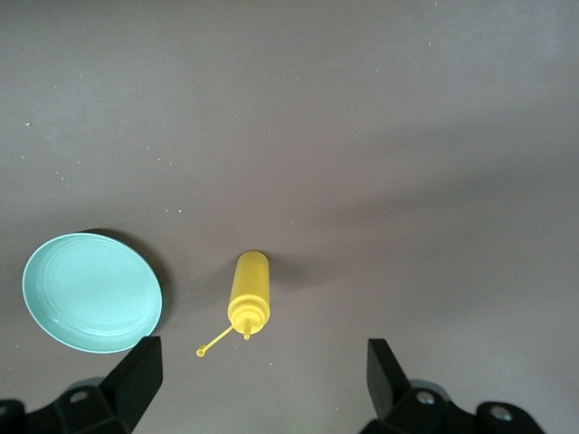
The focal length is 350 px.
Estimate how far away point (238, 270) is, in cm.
47.6
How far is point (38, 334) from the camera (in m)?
0.558
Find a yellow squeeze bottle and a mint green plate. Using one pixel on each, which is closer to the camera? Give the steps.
Yellow squeeze bottle: at (248, 311), depth ~ 38.3 cm
Mint green plate: at (91, 291), depth ~ 53.2 cm
Depths: 38.3 < 53.2
Answer: yellow squeeze bottle
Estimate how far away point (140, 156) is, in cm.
48.0
